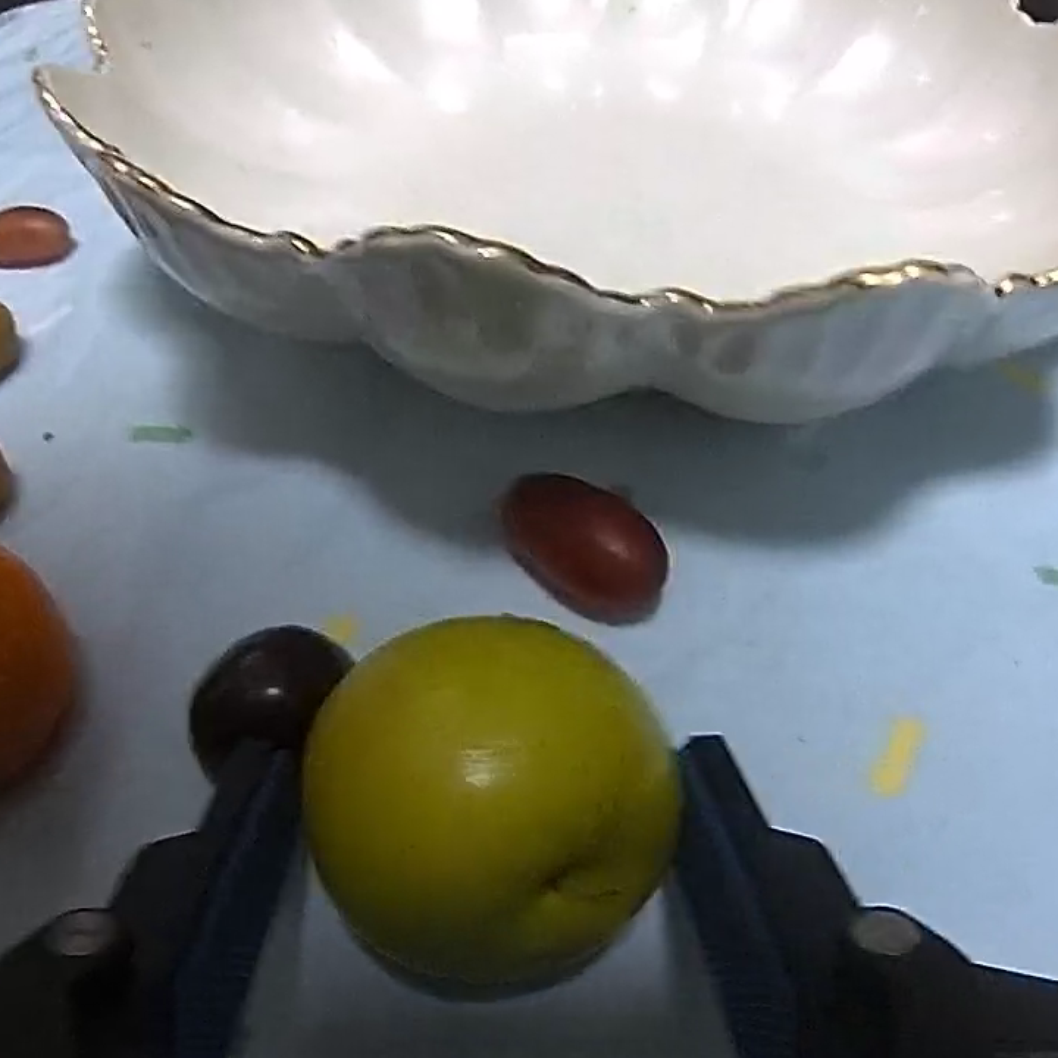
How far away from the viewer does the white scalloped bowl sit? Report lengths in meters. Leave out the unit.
0.254
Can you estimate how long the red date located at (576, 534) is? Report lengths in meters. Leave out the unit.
0.034
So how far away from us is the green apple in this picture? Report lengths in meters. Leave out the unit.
0.094
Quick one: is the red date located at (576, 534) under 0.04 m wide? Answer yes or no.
Yes
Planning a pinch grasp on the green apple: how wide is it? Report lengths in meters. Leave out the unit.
0.045
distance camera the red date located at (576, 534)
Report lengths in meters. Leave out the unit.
0.153
